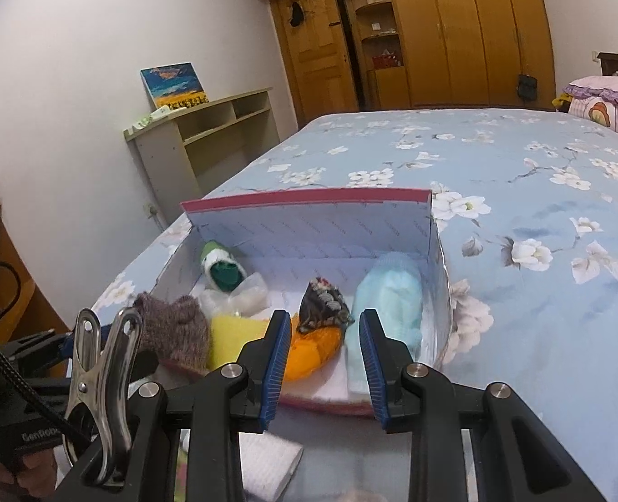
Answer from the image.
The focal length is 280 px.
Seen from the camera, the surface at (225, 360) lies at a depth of 20 cm.
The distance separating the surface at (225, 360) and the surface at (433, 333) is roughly 17 cm.
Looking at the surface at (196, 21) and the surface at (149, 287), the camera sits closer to the surface at (149, 287).
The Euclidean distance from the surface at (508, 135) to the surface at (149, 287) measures 93 cm.
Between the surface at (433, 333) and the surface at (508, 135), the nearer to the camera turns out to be the surface at (433, 333).
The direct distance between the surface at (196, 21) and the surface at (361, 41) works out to 183 cm.
